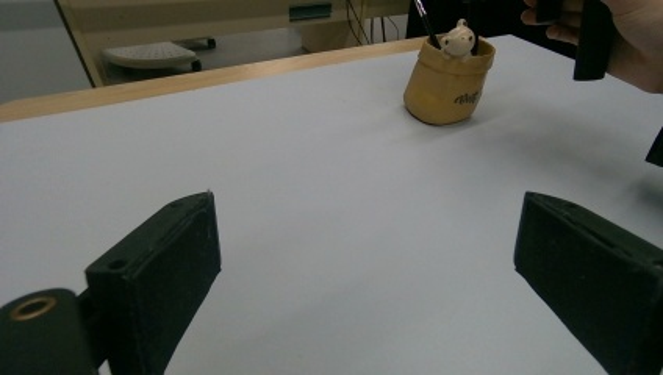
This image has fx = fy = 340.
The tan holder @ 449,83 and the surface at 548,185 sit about 135 millimetres from each other.
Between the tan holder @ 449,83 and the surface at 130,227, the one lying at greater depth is the tan holder @ 449,83.
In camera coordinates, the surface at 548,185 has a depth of 310 millimetres.
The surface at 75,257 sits 221 millimetres from the camera.
